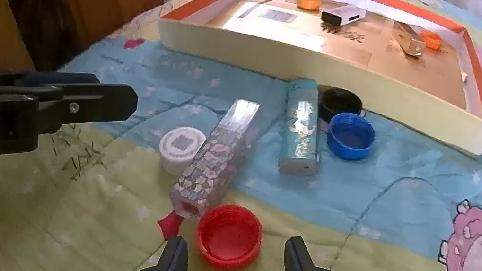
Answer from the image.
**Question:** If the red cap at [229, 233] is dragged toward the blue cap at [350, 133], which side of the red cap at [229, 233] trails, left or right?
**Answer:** left

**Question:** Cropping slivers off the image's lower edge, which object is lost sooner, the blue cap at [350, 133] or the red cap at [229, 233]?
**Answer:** the red cap

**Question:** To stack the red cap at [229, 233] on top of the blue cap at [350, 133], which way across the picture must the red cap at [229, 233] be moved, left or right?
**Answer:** right

